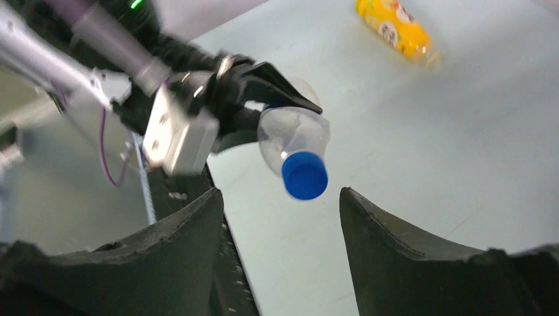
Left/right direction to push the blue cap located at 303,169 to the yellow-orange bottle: right.
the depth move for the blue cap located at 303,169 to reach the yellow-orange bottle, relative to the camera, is farther
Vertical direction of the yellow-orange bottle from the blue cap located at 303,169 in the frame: up
